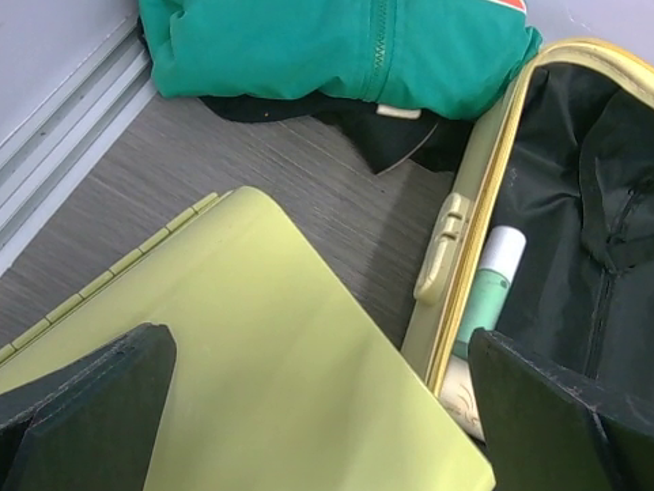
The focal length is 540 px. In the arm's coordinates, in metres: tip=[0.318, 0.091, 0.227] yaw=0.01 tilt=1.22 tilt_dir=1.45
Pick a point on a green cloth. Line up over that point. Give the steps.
Green cloth: at (393, 26)
Spot straight below the gripper: (297, 352)
Error right in the picture ≈ 0.089 m
Error up in the picture ≈ 0.238 m
Picture right, in the arm's axes = (cos(yaw), sin(yaw)) = (cos(0.01), sin(0.01)) = (1.000, 0.010)
Picture up, in the arm's axes = (-sin(yaw), cos(yaw)) = (-0.010, 1.000)
Move = error right × picture right + error up × picture up = 0.089 × (1.000, 0.010) + 0.238 × (-0.010, 1.000) = (0.087, 0.239) m
Target = tip + move = (0.318, 0.091) + (0.087, 0.239) = (0.405, 0.330) m
Length of the move = √(0.087² + 0.239²) = 0.254 m
Lined up already (within 0.02 m)? 0.254 ≥ 0.02, so no
